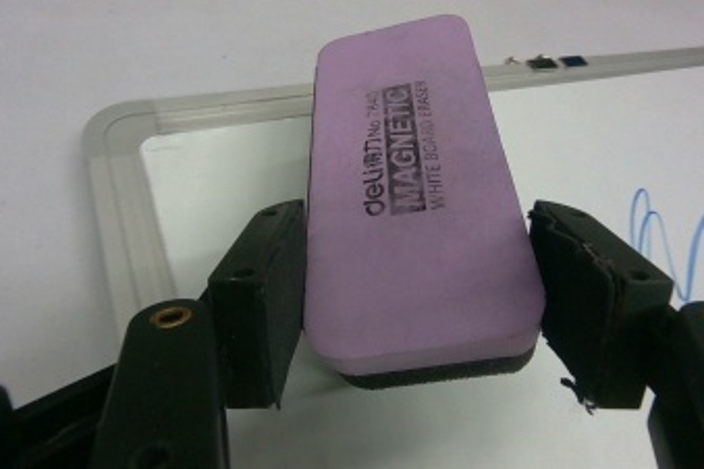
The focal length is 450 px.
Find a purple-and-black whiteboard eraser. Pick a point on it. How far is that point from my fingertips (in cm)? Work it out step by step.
Where the fingertips would meet: at (414, 250), depth ≈ 11.4 cm
Purple-and-black whiteboard eraser: at (426, 289), depth ≈ 8.3 cm
Forward = object depth - fingertip depth = 8.3 - 11.4 = -3.1 cm
Right of the fingertips ≈ 0.0 cm
Down from the fingertips ≈ 0.5 cm
Straight-line distance = √(forward² + right² + down²) = √((-3.1)² + 0.0² + 0.5²) = 3.1 cm
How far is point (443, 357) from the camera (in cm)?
8.2
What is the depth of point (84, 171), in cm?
16.1
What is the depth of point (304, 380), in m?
0.131
